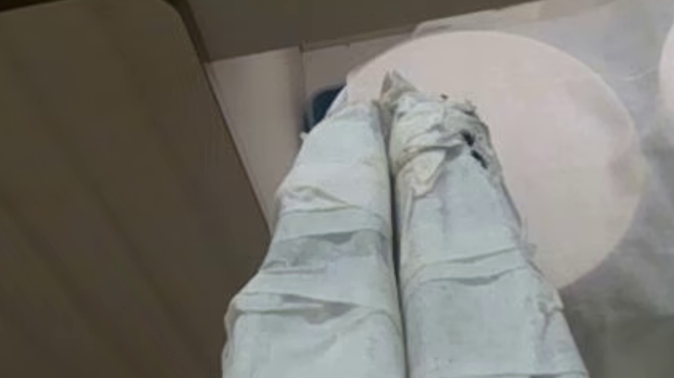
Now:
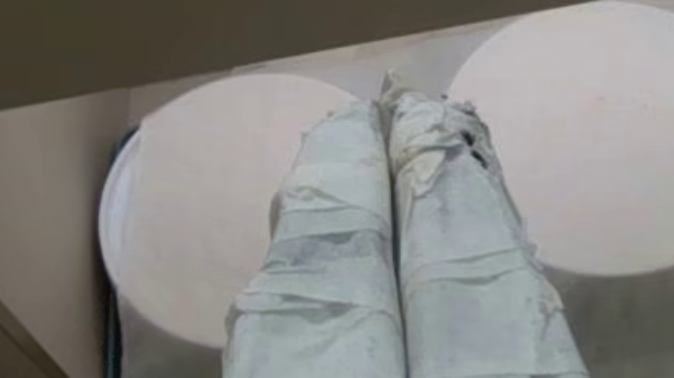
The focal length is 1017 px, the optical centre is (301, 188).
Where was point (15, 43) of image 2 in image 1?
out of view
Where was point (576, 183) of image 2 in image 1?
out of view
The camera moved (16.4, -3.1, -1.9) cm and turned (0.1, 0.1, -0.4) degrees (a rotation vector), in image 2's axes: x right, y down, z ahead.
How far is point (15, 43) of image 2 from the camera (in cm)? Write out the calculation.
Same point in image 1: out of view, so can't triangulate
Estimated depth ~ 41.0 cm
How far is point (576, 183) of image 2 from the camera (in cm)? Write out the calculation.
Same point in image 1: out of view, so can't triangulate
Estimated depth ~ 73.5 cm
